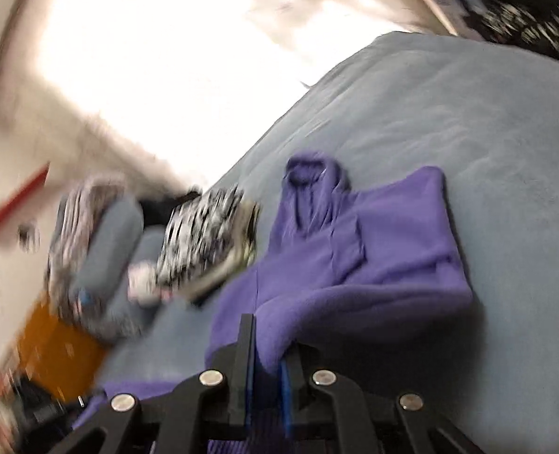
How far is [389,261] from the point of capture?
1.107ft

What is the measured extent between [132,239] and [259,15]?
1.254m

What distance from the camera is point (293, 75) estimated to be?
1.311 metres

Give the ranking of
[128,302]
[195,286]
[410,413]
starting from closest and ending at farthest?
1. [410,413]
2. [195,286]
3. [128,302]

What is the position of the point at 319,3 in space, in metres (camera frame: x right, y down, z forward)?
(0.203, -1.063, 1.040)

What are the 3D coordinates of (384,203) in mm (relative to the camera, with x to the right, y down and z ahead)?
(160, -37, 414)

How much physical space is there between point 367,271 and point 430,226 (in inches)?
3.97

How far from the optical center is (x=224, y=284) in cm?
76.1

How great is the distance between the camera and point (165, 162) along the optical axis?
1644mm

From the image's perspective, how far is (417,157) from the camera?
0.455 metres

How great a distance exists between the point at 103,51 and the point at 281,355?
6.021ft

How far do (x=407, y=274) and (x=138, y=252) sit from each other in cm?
123.9

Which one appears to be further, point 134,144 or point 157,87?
point 134,144

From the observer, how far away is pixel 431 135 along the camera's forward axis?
456mm

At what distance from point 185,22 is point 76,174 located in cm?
130.7

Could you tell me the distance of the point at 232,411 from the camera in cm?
6.5

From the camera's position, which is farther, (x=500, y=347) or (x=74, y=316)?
(x=74, y=316)

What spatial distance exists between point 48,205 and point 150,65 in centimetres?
117.8

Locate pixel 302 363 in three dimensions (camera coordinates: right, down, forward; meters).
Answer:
(0.008, 0.045, 0.086)

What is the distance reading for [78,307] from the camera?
3.303 ft

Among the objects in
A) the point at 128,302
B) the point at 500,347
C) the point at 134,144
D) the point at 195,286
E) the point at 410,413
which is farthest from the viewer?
the point at 134,144

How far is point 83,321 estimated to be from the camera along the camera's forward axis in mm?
1106

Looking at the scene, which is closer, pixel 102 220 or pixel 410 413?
pixel 410 413
